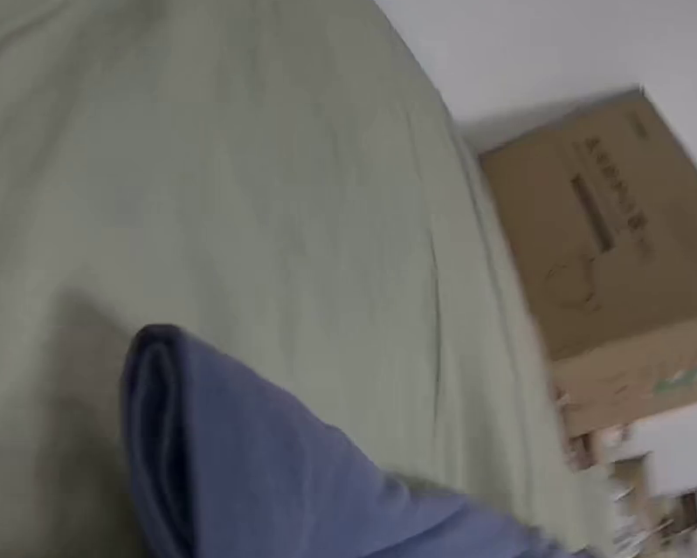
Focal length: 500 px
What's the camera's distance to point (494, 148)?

~1252 millimetres

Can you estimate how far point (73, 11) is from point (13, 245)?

~89 millimetres

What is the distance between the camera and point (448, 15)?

~956 millimetres

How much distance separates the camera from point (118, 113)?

~126 millimetres

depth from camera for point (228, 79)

~193 millimetres

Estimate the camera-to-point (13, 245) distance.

~83 millimetres

